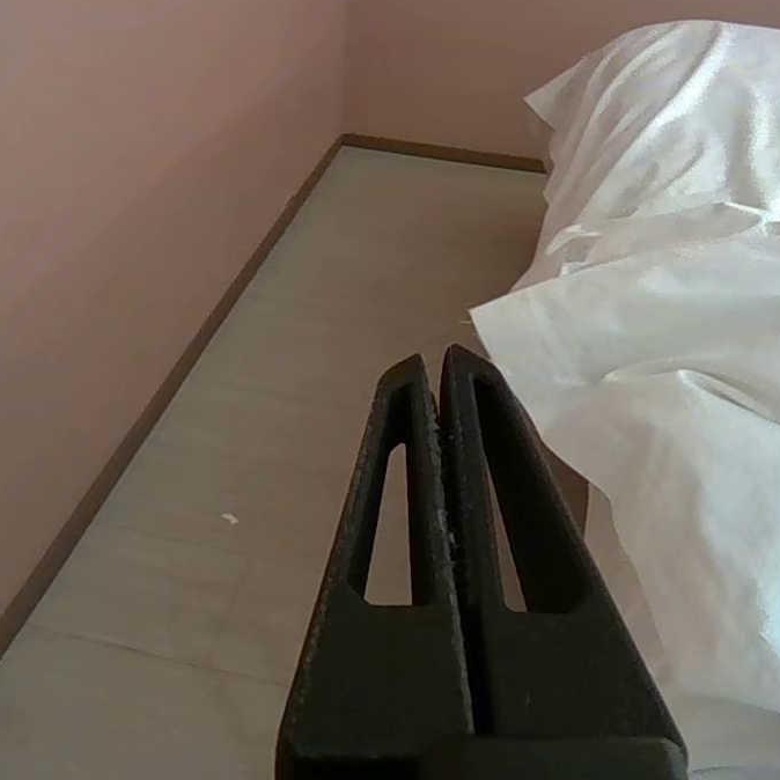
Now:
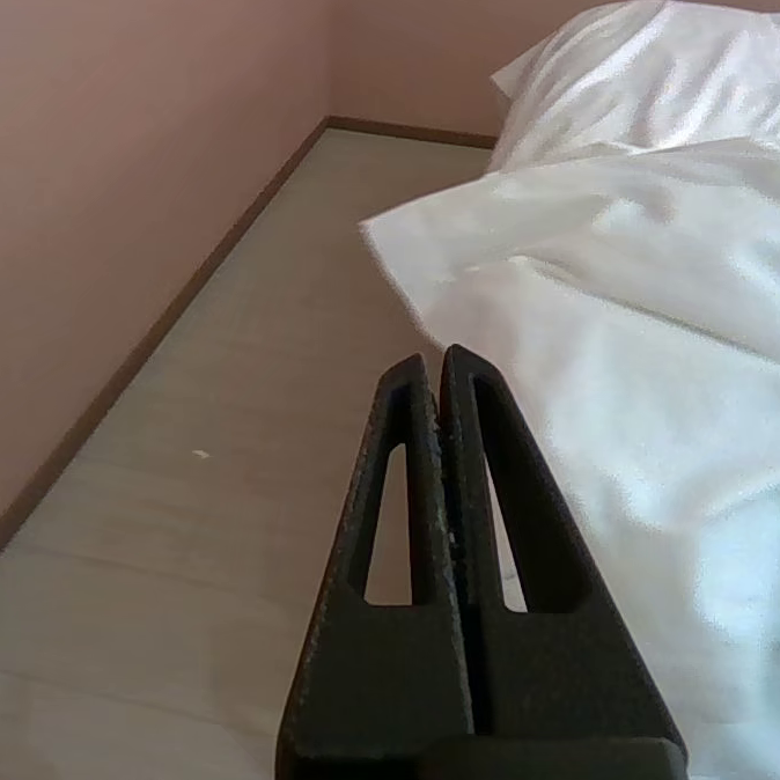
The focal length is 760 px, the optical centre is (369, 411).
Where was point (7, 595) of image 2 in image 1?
[20, 691]
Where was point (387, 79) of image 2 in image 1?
[406, 96]
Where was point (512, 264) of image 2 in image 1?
[674, 381]
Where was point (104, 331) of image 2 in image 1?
[122, 382]
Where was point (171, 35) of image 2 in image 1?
[195, 57]
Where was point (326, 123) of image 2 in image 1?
[341, 141]
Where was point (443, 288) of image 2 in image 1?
[570, 395]
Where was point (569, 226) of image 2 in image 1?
[748, 336]
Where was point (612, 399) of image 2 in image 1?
out of view
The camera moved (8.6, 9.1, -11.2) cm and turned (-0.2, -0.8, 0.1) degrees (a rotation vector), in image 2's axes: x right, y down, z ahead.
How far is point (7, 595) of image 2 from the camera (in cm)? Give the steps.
Match in image 1: (20, 691)
Lens distortion: small
Without the rotation = (20, 691) rotated by (0.2, 0.8, -0.1) degrees = (34, 687)
Disparity in y = 687 − 595 = 92 px
Pixels from centre = 687 − 411 = 276 px
Depth = (focal length × move down − pixels from centre × move ahead) / disparity = (760 × 9.1 − 276 × (-11.2)) / 92 = (6916 − (-3091.2)) / 92 = 10007.2 / 92 = 108.8 cm
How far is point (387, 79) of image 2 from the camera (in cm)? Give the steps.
Match in image 1: (406, 96)
Lens distortion: small
Without the rotation = (406, 96) rotated by (0.2, 0.8, -0.1) degrees = (416, 93)
Disparity in x = 416 − 387 = 29 px
Pixels from centre = 416 − 369 = 47 px
Depth = (focal length × move right − pixels from centre × move ahead) / disparity = (760 × 8.6 − 47 × (-11.2)) / 29 = (6536 − (-526.4)) / 29 = 7062.4 / 29 = 243.5 cm
